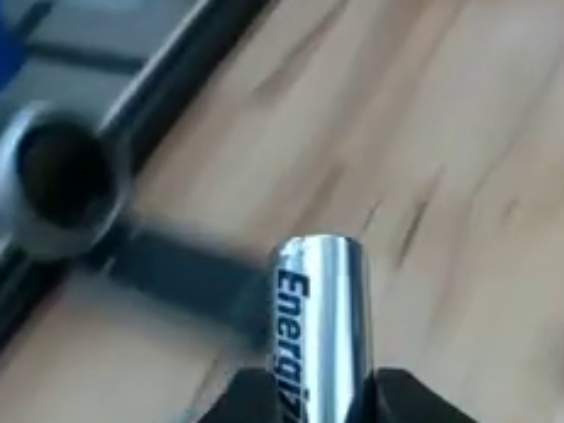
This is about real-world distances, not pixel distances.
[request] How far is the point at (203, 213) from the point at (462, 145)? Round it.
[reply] 0.13 meters
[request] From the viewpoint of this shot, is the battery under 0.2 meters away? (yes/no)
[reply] Yes
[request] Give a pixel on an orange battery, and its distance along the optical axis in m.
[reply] Orange battery not visible
